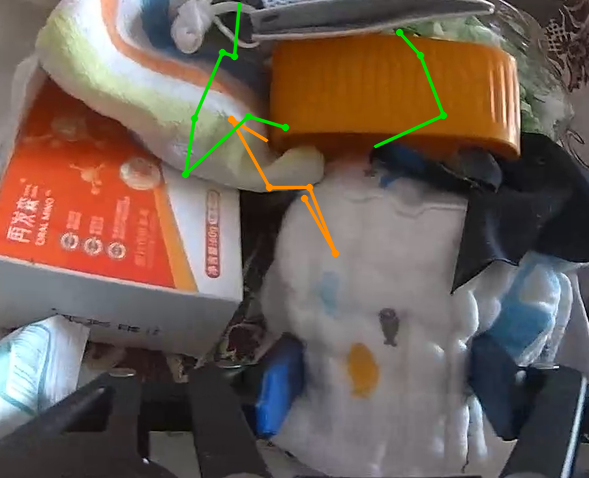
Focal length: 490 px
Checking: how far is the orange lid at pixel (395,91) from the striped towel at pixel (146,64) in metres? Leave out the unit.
0.085

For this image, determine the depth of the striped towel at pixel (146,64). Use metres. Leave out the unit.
0.138

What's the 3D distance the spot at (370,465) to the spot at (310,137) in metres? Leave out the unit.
0.112

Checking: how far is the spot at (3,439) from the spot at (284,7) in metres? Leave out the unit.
0.148

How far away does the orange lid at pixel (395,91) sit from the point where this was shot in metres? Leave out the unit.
0.162

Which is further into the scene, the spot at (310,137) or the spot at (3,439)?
spot at (310,137)

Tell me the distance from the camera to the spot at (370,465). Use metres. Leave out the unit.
0.137

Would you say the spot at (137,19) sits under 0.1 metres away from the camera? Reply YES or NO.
NO.

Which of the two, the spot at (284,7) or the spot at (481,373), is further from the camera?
spot at (284,7)

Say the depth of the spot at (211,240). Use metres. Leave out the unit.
0.147

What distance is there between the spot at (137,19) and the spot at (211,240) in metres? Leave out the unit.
0.076

